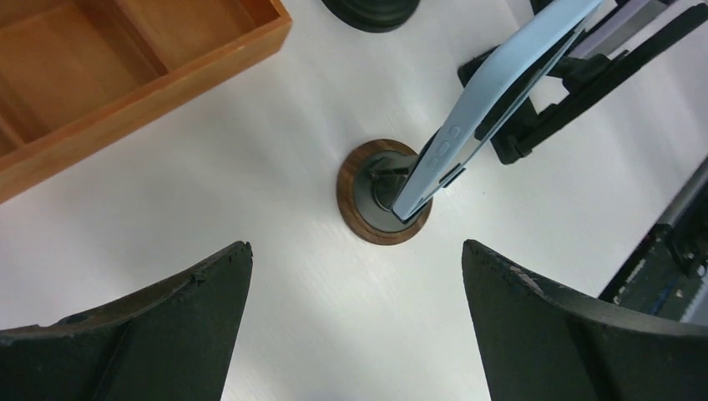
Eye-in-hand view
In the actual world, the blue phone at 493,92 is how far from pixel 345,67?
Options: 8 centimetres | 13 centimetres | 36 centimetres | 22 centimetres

22 centimetres

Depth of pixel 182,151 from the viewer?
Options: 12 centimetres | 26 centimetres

26 centimetres

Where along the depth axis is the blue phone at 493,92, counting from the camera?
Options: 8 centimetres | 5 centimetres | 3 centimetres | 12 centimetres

12 centimetres

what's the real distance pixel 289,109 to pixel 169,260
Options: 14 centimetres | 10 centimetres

14 centimetres

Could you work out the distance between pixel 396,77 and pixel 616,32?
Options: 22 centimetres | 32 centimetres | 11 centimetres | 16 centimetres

22 centimetres

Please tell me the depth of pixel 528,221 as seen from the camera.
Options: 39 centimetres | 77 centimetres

39 centimetres

